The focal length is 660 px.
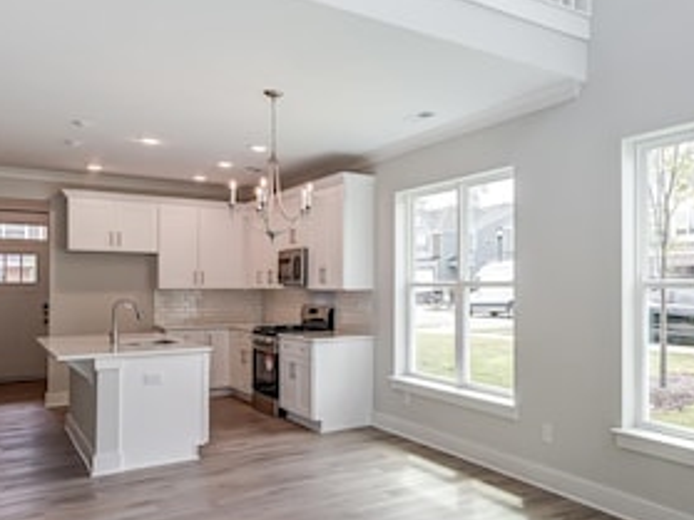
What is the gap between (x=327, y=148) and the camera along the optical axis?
6.19m

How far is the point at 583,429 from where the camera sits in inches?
148

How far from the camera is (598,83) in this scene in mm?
3685

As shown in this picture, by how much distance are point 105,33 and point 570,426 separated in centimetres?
330

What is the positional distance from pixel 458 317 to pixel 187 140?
277 cm

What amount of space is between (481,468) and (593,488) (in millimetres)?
1043

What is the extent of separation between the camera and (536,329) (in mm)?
4195

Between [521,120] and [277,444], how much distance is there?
3257 millimetres

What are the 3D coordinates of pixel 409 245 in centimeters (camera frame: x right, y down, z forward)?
(61, -13, 595)

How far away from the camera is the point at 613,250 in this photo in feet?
11.6

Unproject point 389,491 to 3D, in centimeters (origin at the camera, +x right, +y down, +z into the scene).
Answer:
(30, 147, 417)

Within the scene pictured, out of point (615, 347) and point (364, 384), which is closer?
point (615, 347)

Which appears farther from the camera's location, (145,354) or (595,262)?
(145,354)

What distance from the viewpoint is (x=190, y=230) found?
840 centimetres

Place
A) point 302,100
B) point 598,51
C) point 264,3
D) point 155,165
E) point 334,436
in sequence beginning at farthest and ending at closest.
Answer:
point 155,165 > point 334,436 > point 302,100 > point 598,51 > point 264,3

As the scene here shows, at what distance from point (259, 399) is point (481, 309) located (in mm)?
3131

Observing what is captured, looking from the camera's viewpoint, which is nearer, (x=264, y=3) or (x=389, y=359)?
(x=264, y=3)

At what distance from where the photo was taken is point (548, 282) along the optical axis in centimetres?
409

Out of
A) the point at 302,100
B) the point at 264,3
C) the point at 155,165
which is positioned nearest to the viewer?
the point at 264,3

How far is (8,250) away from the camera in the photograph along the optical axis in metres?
10.2

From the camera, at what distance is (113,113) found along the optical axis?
527 centimetres

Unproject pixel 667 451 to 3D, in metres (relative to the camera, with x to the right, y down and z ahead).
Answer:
(1.68, 1.01, 3.13)

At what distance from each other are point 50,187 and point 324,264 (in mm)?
3652
